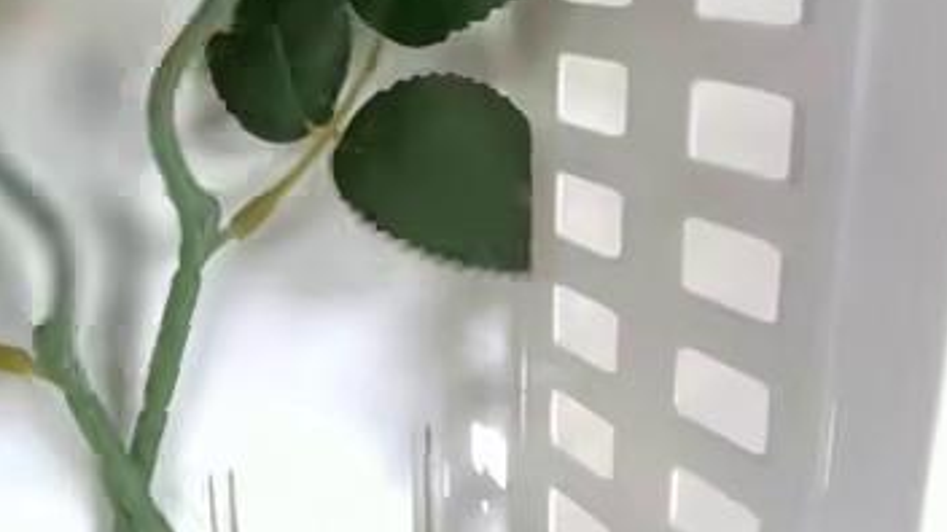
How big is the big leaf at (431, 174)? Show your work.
Real size ≈ 3.8 cm
Edges: (334, 174), (531, 174)
Size in the image = 531 - 334 = 197 px
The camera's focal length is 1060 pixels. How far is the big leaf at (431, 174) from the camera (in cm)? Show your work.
Depth = focal length · real size / size in the image = 1060 · 3.8 / 197 = 20.4 cm
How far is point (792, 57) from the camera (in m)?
0.170
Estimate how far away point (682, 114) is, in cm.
19.3
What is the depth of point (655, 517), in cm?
21.8
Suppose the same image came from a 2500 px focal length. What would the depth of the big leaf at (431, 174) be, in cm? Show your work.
Depth = focal length · real size / size in the image = 2500 · 3.8 / 197 = 48.2 cm
